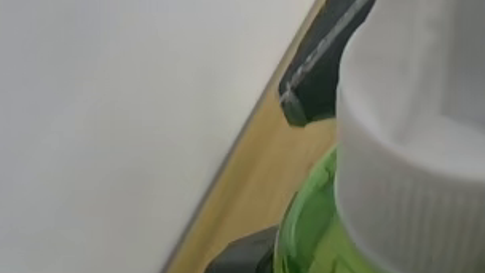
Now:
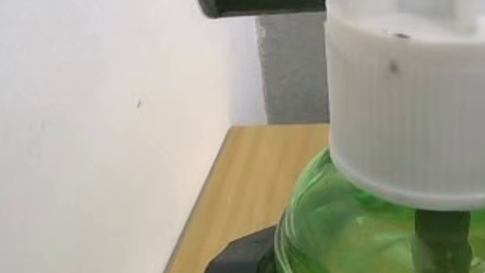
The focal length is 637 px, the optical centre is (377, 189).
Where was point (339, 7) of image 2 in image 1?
moved
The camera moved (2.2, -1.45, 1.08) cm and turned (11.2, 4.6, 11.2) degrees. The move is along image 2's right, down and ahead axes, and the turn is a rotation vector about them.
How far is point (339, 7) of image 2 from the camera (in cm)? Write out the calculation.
Same point in image 1: it moved, so can't triangulate
Depth by eye ≈ 6.1 cm
